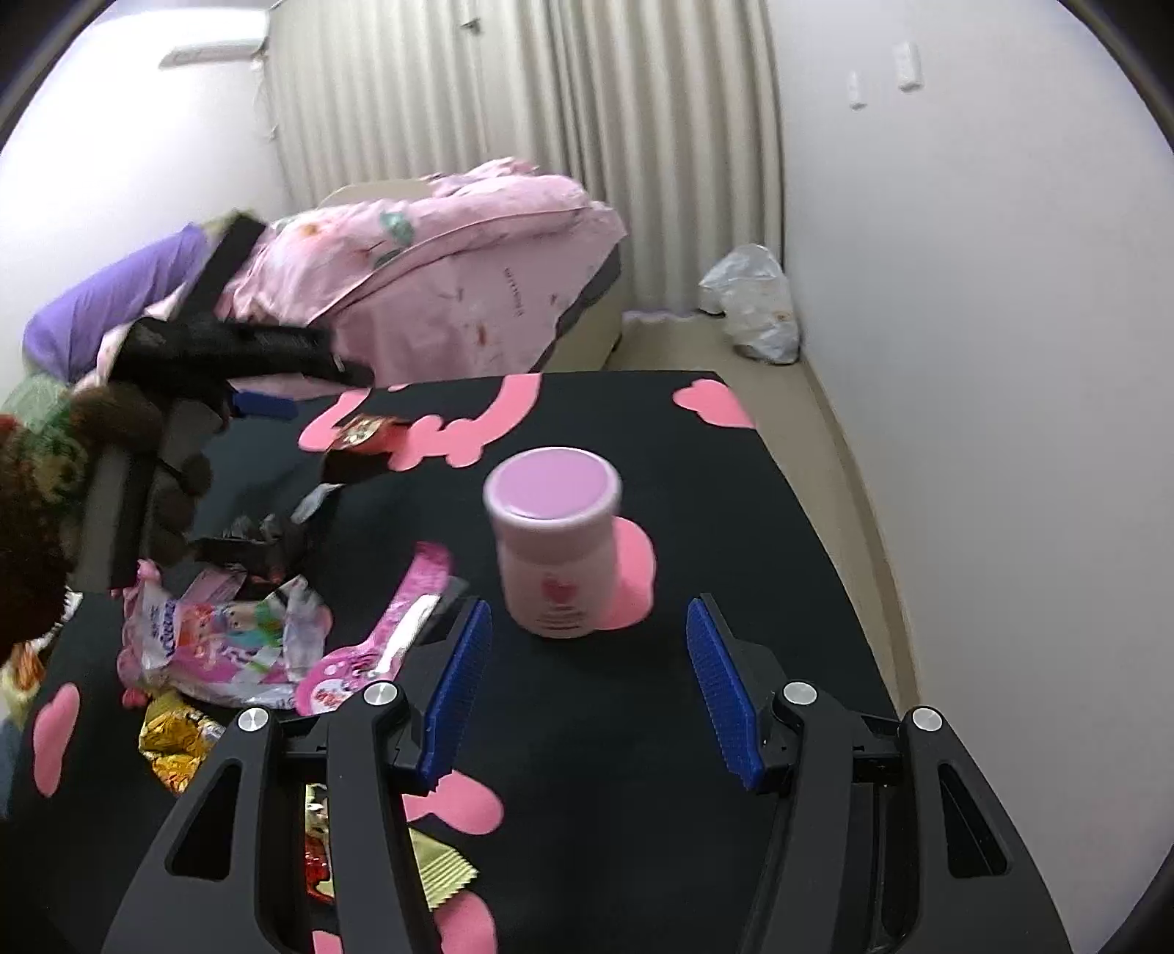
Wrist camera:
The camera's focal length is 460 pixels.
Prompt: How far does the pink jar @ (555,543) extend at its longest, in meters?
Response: 0.078 m.

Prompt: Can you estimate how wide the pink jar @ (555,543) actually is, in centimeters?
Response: 4.3 cm.

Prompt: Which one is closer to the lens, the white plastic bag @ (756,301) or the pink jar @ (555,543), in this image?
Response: The pink jar.

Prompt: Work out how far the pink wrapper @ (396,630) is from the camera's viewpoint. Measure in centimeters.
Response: 16.9 cm.

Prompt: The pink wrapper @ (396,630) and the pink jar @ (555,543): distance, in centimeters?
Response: 7.9 cm.

